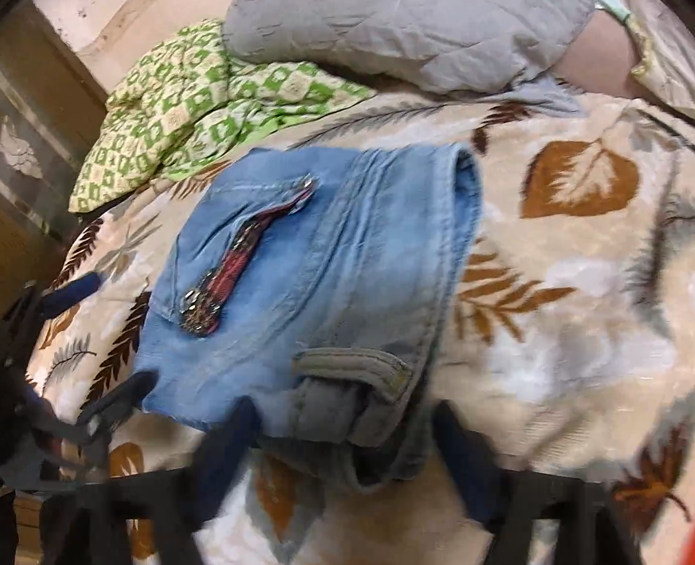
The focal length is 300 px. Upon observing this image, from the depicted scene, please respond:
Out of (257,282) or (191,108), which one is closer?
(257,282)

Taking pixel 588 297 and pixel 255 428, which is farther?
pixel 588 297

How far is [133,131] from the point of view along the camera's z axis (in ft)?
1.44

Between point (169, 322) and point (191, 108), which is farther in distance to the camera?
point (191, 108)

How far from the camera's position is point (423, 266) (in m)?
0.12

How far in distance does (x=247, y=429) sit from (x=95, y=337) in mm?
341

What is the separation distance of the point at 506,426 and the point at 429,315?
7.9 cm

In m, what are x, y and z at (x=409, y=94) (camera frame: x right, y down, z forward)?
(0.085, -0.261, 0.352)

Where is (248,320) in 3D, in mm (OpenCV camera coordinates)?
(-50, 18, 145)

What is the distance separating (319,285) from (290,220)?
53 mm

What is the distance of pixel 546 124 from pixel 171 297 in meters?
0.38

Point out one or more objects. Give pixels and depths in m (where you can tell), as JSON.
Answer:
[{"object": "wooden cabinet", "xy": [6, 171]}, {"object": "rolled waistband", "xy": [355, 367], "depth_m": 0.104}]

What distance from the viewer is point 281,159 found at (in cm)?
20.0

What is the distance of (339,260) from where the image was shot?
0.14 metres

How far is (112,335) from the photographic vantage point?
26.7 centimetres

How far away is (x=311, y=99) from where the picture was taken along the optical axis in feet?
1.25

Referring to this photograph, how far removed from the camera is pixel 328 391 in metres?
0.10

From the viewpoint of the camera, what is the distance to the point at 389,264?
129mm
